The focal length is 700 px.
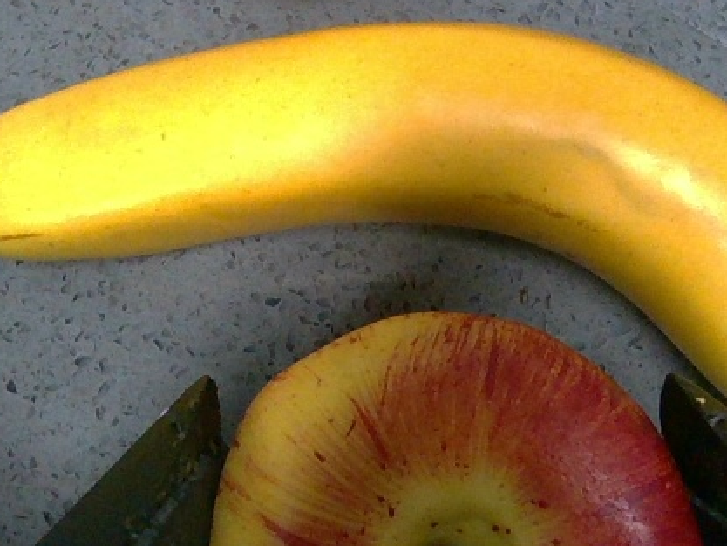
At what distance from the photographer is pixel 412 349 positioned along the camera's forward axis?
0.276ft

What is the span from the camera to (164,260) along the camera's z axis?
0.159 metres

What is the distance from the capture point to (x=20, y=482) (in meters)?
0.147

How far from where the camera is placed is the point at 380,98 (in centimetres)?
12.4

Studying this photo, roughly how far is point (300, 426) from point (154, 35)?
0.132 m

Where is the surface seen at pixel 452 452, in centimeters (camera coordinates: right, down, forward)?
(1.0, 2.0, 8.0)

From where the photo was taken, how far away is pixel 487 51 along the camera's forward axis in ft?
0.406

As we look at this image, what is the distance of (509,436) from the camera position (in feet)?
0.263

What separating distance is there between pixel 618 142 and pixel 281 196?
0.061 m

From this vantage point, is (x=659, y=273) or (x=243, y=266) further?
(x=243, y=266)

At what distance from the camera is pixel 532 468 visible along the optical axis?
79 mm

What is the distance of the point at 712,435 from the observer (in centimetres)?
8.0

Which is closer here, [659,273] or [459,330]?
[459,330]

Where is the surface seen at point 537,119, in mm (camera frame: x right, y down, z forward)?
(30, -27, 120)

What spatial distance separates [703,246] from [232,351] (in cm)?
9.5

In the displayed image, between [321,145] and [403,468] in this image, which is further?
[321,145]

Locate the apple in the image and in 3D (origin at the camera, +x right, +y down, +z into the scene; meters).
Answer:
(461, 494), at (0.011, 0.025, 0.080)
